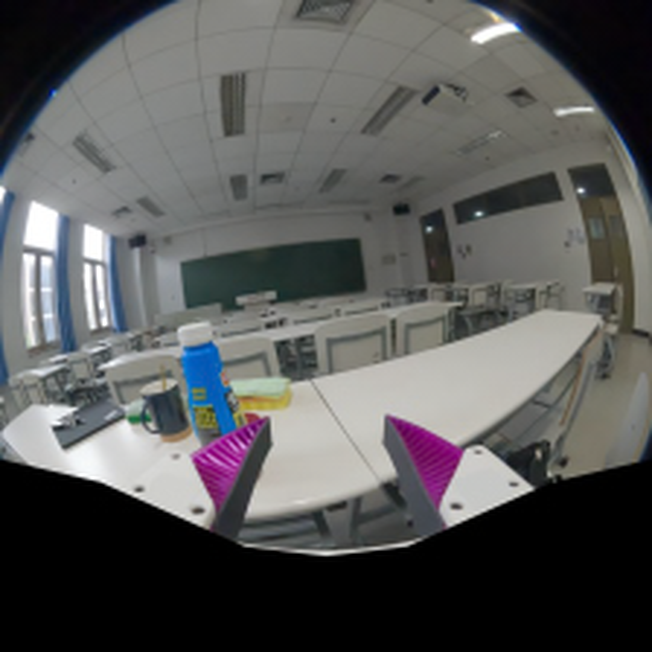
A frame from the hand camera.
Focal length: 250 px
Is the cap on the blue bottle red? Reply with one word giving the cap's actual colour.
White
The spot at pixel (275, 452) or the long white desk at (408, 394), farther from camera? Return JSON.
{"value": "long white desk at (408, 394)"}
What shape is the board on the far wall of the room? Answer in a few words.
A long rectangle
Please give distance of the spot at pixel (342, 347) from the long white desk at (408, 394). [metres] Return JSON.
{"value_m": 0.897}
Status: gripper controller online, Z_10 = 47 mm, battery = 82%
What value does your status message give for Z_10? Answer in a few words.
47 mm
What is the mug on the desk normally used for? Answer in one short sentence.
It is normally used for holding drinks such as coffee or tea.
